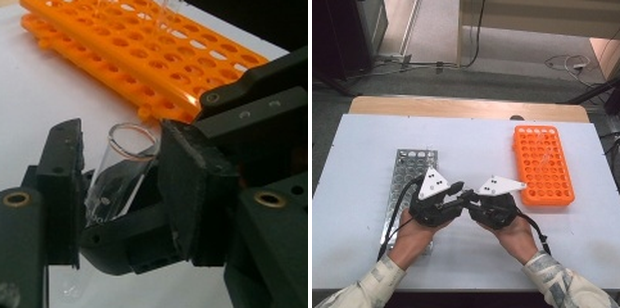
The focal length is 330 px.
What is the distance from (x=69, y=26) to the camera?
0.305 m

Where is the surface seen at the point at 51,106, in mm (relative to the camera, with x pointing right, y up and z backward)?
(-93, 43, -290)

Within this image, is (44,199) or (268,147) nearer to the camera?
(44,199)

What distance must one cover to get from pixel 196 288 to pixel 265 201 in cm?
15.8

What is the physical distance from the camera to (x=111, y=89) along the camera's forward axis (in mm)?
328

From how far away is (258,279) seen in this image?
7.2 cm

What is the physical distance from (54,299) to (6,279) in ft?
0.501

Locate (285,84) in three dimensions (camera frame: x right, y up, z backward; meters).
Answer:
(0.049, 0.027, -0.138)

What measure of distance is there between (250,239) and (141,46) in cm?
26.2

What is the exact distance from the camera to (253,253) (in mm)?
67

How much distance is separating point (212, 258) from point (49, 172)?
0.142ft

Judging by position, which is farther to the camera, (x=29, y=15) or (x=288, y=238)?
(x=29, y=15)

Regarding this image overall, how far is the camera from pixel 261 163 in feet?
0.448

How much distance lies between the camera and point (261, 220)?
68mm

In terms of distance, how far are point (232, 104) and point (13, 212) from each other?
0.314 feet

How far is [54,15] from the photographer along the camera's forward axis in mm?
310

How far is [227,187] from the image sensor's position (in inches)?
3.00

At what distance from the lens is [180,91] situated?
271 mm

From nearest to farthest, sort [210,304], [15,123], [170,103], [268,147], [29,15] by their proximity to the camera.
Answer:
[268,147] → [210,304] → [15,123] → [170,103] → [29,15]

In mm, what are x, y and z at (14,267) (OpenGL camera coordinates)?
(-23, -19, -52)

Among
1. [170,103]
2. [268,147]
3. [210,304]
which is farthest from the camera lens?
[170,103]

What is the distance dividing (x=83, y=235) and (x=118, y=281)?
109mm

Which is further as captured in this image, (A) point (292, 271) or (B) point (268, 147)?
(B) point (268, 147)
